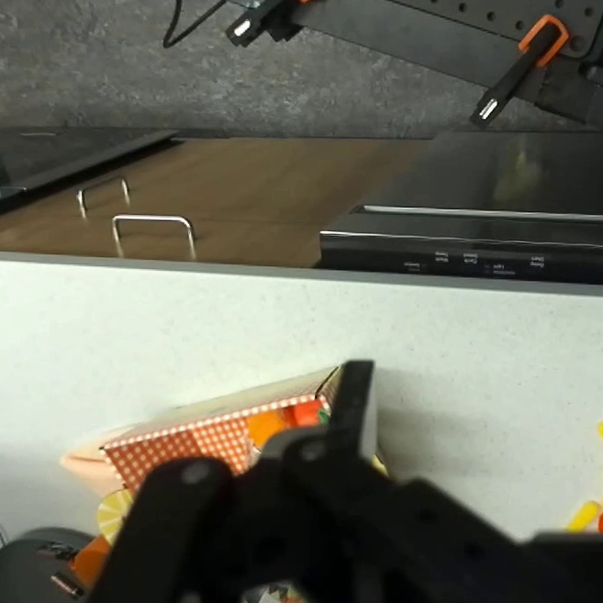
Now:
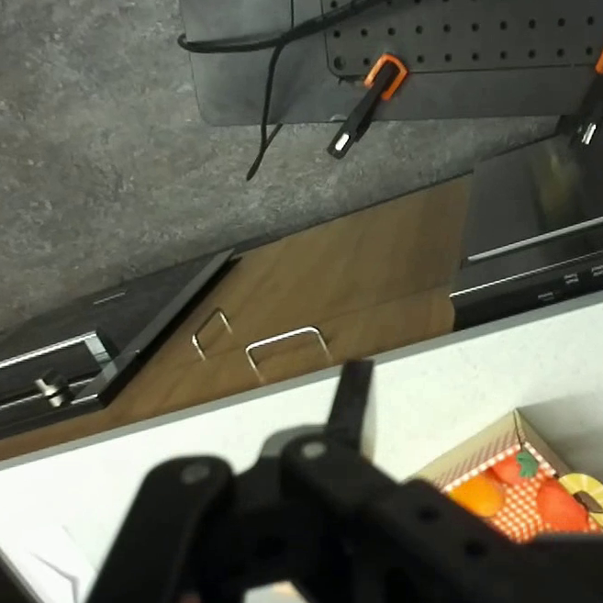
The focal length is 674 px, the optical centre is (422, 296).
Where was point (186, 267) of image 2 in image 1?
[131, 133]
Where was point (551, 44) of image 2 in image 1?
[484, 4]
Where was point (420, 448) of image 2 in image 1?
[240, 373]
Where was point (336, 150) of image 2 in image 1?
[234, 36]
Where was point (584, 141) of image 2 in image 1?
[483, 116]
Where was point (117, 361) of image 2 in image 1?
[1, 190]
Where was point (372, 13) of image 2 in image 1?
out of view
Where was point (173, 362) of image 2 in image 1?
[55, 210]
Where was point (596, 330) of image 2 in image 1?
[440, 313]
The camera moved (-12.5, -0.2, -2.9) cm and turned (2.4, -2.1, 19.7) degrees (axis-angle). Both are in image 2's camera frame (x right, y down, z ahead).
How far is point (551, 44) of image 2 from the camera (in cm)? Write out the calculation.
Same point in image 1: (484, 4)
Lens distortion: small
Corrected for the turn = (484, 4) rotated by (-2.4, 2.1, -19.7) degrees = (411, 28)
Shift in x = 411 - 551 = -140 px
Pixels from centre = 411 - 422 = -11 px
Depth = (focal length · move right - pixels from centre · move ahead) / shift = (674 · (-12.5) - (-11) · (-2.9)) / (-140) = (-8425 - 31.9) / (-140) = -8456.9 / (-140) = 60.4 cm
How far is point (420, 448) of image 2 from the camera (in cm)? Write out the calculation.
Same point in image 1: (240, 373)
Lens distortion: small
Corrected for the turn = (240, 373) rotated by (-2.4, 2.1, -19.7) degrees = (306, 453)
Shift in x = 306 - 420 = -114 px
Pixels from centre = 306 - 422 = -116 px
Depth = (focal length · move right - pixels from centre · move ahead) / shift = (674 · (-12.5) - (-116) · (-2.9)) / (-114) = (-8425 - 336.4) / (-114) = -8761.4 / (-114) = 76.9 cm
